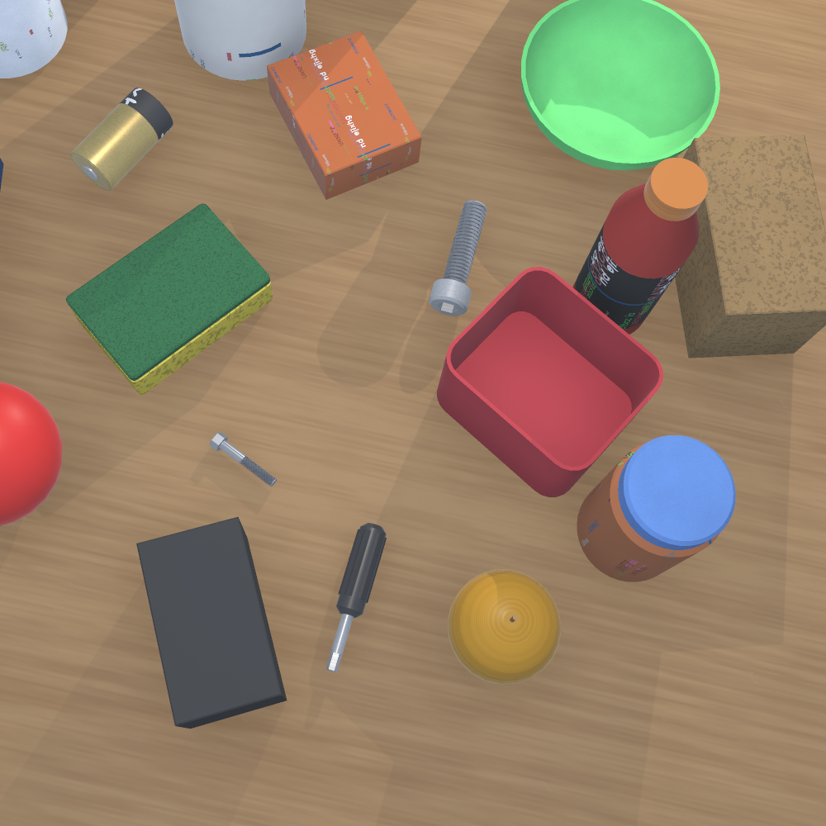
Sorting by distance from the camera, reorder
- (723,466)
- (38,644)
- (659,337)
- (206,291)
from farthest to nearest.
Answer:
(659,337) > (206,291) > (38,644) > (723,466)

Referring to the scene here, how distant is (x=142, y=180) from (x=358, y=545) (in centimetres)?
28.3

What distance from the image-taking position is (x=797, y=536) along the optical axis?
63.5 cm

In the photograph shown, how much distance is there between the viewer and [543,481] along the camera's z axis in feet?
2.001

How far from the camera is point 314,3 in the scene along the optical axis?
734mm

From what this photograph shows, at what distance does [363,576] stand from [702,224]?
29.4 centimetres

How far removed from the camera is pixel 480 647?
0.551 m

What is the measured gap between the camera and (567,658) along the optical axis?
0.603 meters

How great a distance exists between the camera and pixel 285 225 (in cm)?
67.8

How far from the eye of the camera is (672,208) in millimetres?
531

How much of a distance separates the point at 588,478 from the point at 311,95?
30.3 cm

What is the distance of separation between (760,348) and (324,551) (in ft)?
0.994

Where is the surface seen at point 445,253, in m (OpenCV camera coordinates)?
(0.021, -0.105, 0.680)

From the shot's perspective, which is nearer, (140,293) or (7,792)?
(7,792)

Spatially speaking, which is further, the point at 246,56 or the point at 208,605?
the point at 246,56

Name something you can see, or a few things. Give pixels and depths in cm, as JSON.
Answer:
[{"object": "bowl", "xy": [619, 82], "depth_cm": 72.5}, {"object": "box", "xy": [754, 249], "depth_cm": 61.5}]

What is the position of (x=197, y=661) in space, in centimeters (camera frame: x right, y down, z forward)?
(-11.1, 12.7, 53.2)

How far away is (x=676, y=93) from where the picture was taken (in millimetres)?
716
